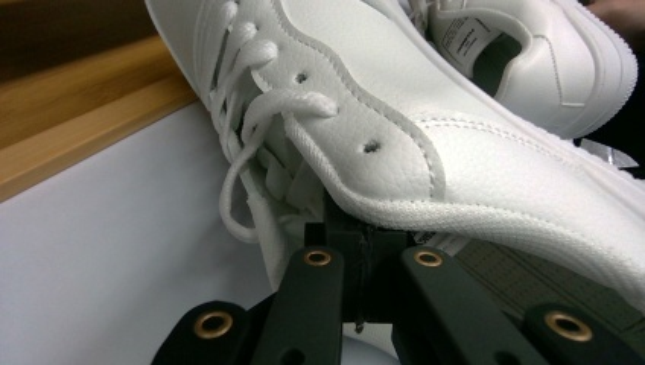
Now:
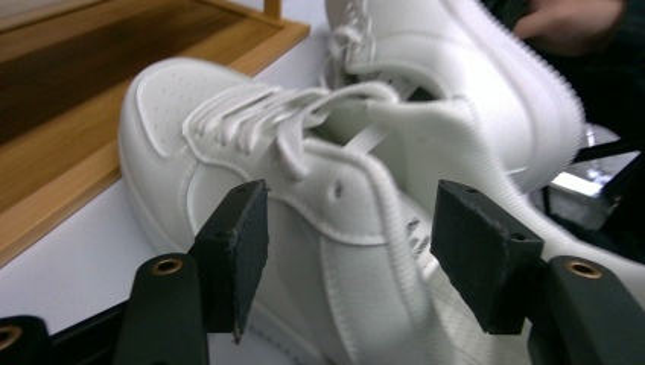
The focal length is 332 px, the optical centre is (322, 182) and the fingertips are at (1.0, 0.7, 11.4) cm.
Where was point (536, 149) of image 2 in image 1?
[595, 89]
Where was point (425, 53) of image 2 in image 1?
[513, 4]
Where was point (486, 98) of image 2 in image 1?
[560, 40]
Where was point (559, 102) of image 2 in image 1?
[621, 53]
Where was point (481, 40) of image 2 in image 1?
[556, 1]
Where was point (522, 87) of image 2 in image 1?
[591, 38]
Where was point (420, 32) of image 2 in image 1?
out of view
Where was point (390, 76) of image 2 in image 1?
[471, 27]
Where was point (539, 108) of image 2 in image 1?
[603, 54]
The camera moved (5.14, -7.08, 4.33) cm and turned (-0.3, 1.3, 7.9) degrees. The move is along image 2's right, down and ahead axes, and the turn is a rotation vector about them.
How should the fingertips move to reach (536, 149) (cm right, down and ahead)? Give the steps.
In image 1: (595, 89)
Lens distortion: small
Without the rotation = (595, 89) rotated by (0.3, -1.3, -7.9) degrees = (568, 53)
Shift in y = 53 − 149 = -96 px
Pixels from centre = 53 − 182 = -129 px
Depth = (focal length × move down − pixels from centre × move ahead) / shift = (332 × (-7.08) − (-129) × 4.33) / (-96) = (-2350.56 − (-558.57)) / (-96) = -1791.99 / (-96) = 18.7 cm
Right of the camera = (x − centre x) × depth / focal length = (536 − 322) × 18.7 / 332 = 12.1 cm
Down from the camera = (y − centre y) × depth / focal length = (149 − 182) × 18.7 / 332 = -1.9 cm
Offset = (right, down, depth) − fingertips = (12.1, -1.9, 18.7) − (1.0, 0.7, 11.4) = (11.1, -2.6, 7.3) cm
If I closed now, would that point be between the fingertips? no
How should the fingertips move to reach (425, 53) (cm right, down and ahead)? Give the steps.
In image 1: (513, 4)
Lens distortion: small
Without the rotation = (513, 4) rotated by (0.3, -1.3, -7.9) degrees = (478, -20)
Shift in y = -20 − 53 = -73 px
Pixels from centre = -20 − 182 = -202 px
Depth = (focal length × move down − pixels from centre × move ahead) / shift = (332 × (-7.08) − (-202) × 4.33) / (-73) = (-2350.56 − (-874.66)) / (-73) = -1475.9 / (-73) = 20.2 cm
Right of the camera = (x − centre x) × depth / focal length = (425 − 322) × 20.2 / 332 = 6.3 cm
Down from the camera = (y − centre y) × depth / focal length = (53 − 182) × 20.2 / 332 = -7.8 cm
Offset = (right, down, depth) − fingertips = (6.3, -7.8, 20.2) − (1.0, 0.7, 11.4) = (5.3, -8.5, 8.8) cm
If I closed now, would that point be between the fingertips? no
